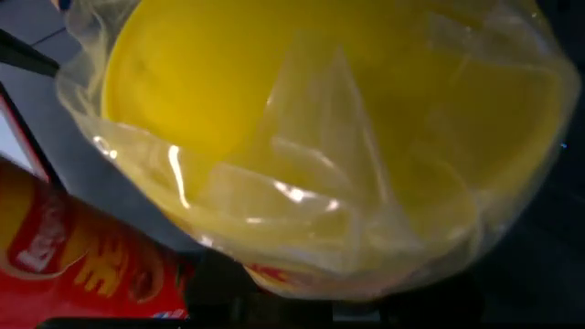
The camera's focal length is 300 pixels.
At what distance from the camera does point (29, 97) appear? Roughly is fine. ~15 in
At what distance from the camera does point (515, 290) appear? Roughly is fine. ~9 in
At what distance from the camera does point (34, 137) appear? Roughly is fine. ~14 in
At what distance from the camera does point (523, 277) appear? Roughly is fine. ~9 in
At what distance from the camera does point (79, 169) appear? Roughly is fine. ~13 in
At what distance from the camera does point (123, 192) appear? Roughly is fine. ~12 in
